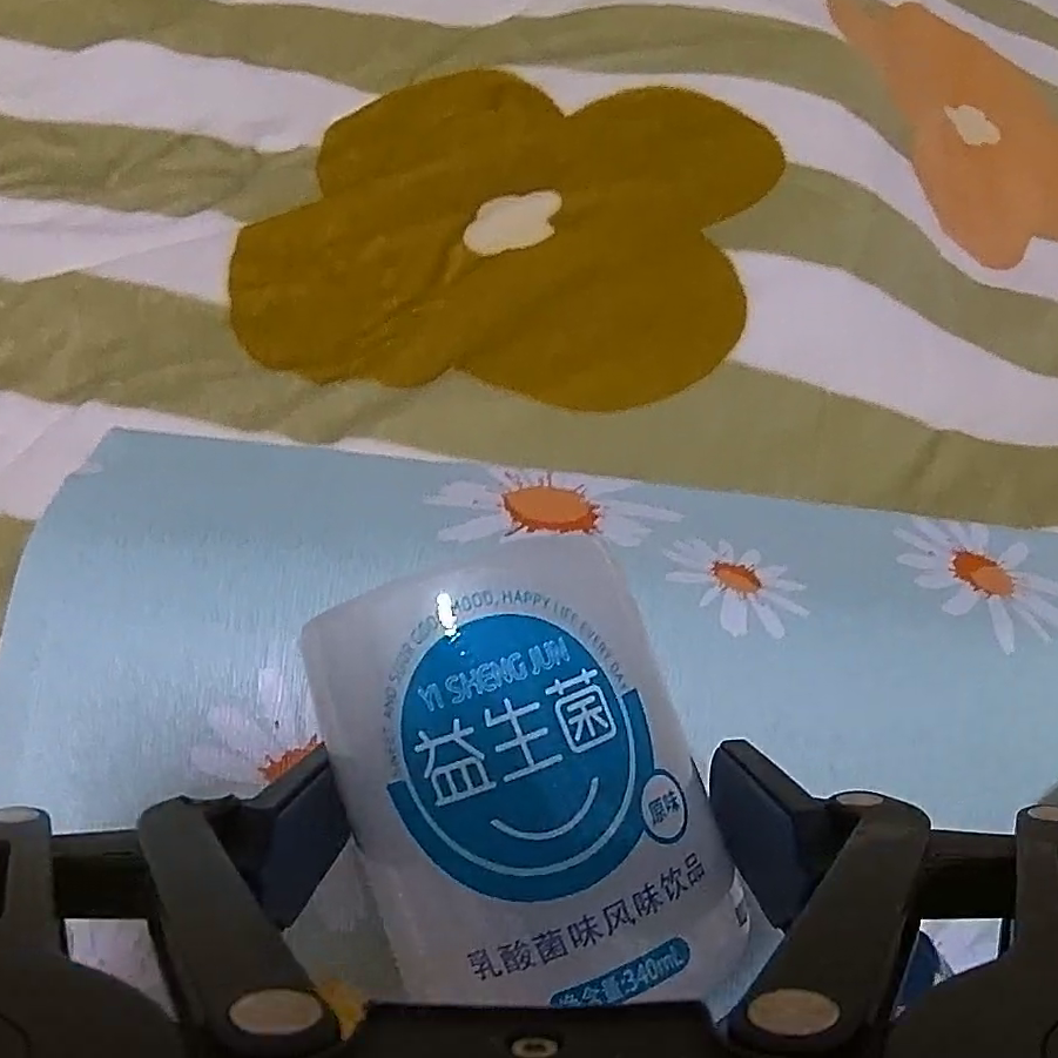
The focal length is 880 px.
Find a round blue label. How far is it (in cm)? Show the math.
Location: (524, 752)
Endpoints: (510, 901), (535, 616)
Apparent size = sqrt((535 - 510)**2 + (901 - 616)**2) = 286 px
Actual size ~ 4.1 cm
Distance from the camera = focal length * actual size / apparent size = 880 * 4.1 / 286 = 12.6 cm
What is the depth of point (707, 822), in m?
0.128
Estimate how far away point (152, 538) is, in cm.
18.7
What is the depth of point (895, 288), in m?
0.444
